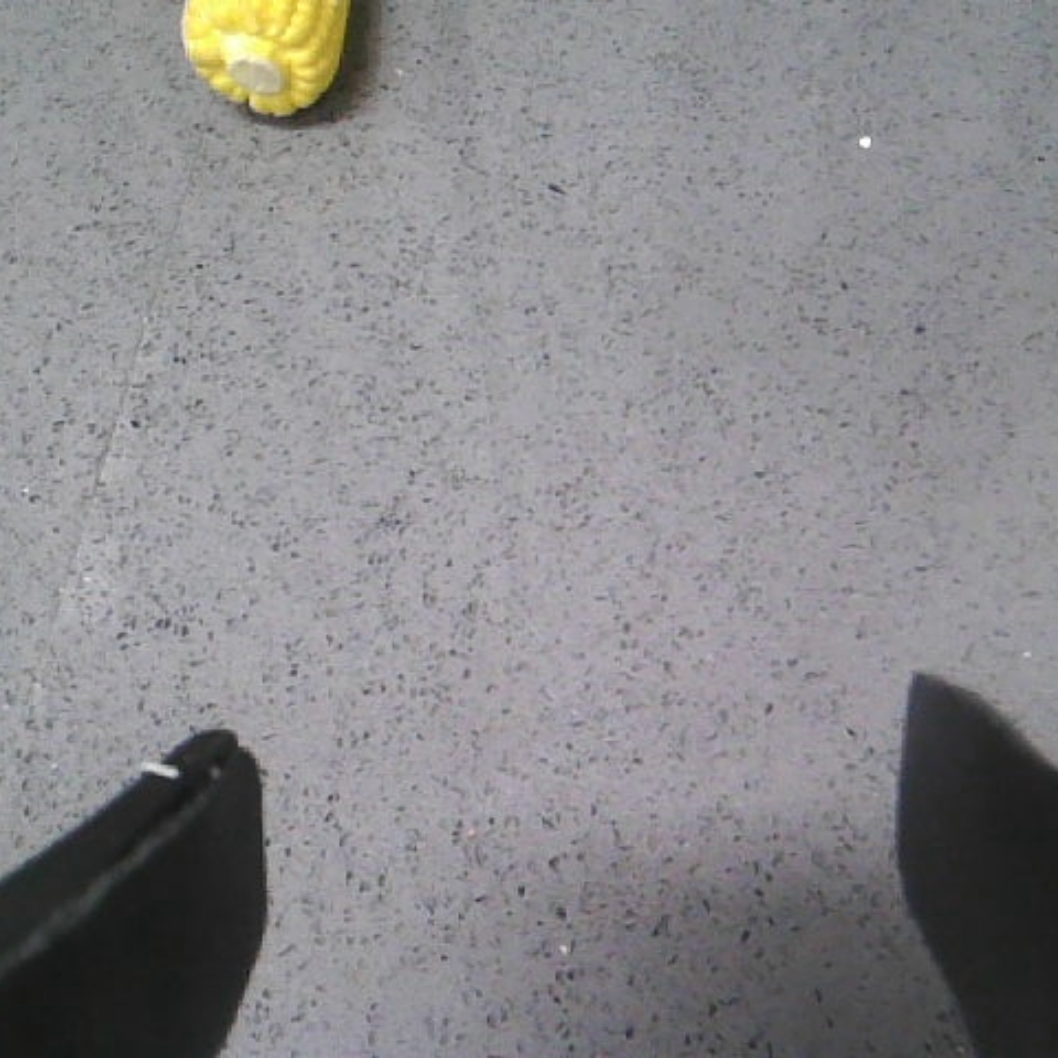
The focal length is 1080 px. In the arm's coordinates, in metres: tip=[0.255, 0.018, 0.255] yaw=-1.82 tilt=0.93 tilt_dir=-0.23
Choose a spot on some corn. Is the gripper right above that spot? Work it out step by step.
Corn: pixel (267, 54)
Going straight down, the gripper lands at: (619, 1008)
Gap right in the picture ≈ -0.101 m
Gap up in the picture ≈ 0.277 m
Picture right, in the arm's axes = (cos(yaw), sin(yaw)) = (cos(-1.82), sin(-1.82)) = (-0.247, -0.969)
Picture up, in the arm's axes = (-sin(yaw), cos(yaw)) = (0.969, -0.247)
Move = gap right × picture right + gap up × picture up = -0.101 × (-0.247, -0.969) + 0.277 × (0.969, -0.247) = (0.293, 0.029) m
New position = tip + move = (0.255, 0.018) + (0.293, 0.029) = (0.548, 0.047) m
Distance to move = √(0.293² + 0.029²) = 0.294 m
Lined up (within 0.02 m)? 0.294 ≥ 0.02, so no
